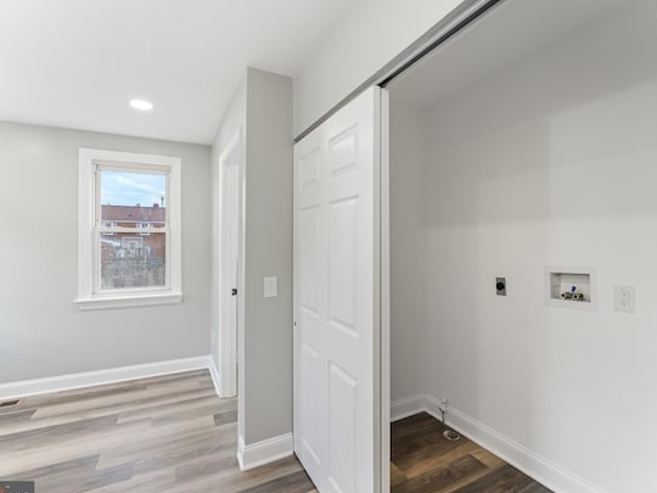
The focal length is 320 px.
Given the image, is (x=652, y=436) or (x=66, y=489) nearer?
(x=652, y=436)

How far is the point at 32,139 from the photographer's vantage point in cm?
303

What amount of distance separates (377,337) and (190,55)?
6.27 feet

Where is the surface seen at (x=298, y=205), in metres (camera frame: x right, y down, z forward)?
(-0.18, -0.25, 2.00)

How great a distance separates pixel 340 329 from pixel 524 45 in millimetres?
1871

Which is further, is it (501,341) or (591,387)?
(501,341)

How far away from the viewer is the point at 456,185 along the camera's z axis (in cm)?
236

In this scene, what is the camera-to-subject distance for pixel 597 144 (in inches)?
62.3

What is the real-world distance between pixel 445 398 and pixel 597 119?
6.64ft

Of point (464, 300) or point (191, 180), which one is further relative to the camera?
point (191, 180)

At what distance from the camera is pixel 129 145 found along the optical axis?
333 centimetres

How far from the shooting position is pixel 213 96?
245cm

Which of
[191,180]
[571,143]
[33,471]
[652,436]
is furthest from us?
[191,180]

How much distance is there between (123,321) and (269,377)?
6.90ft

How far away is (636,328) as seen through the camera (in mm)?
1445

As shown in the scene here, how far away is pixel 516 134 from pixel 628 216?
0.78 metres

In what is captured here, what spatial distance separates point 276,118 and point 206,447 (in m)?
2.24

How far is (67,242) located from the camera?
3161 mm

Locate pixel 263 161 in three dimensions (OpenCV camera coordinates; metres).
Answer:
(-0.40, -0.52, 2.01)

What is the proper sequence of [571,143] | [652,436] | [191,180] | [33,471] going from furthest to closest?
[191,180], [33,471], [571,143], [652,436]

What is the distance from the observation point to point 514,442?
195cm

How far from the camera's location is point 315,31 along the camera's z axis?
5.52ft

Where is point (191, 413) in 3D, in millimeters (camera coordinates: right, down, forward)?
(-1115, 1366, 2667)
